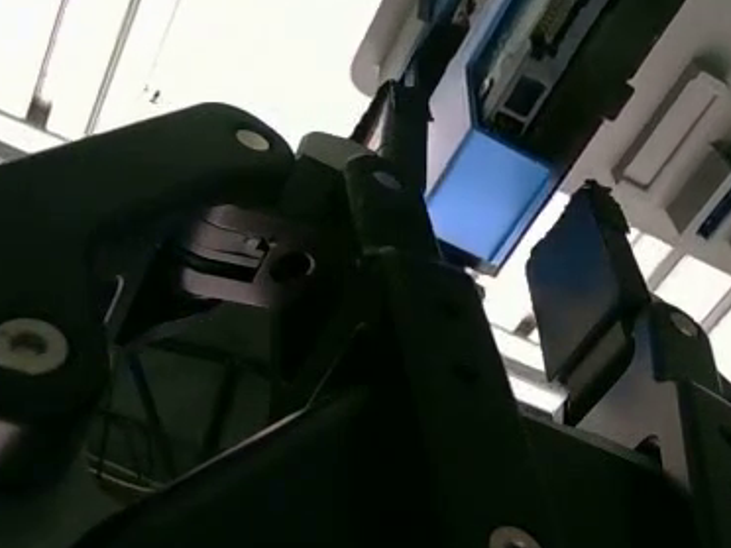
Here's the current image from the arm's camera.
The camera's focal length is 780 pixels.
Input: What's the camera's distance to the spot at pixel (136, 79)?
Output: 32.6 centimeters
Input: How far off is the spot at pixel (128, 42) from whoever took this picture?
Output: 31.7 centimeters
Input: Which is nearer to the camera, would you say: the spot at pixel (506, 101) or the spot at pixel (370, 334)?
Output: The spot at pixel (370, 334)
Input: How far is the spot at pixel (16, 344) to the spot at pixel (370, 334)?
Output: 3.6 centimeters
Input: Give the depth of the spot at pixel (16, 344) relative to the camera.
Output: 6.8 centimeters
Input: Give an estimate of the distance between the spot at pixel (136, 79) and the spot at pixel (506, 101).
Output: 21.4 centimeters
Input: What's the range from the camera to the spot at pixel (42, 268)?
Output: 7.5 centimeters
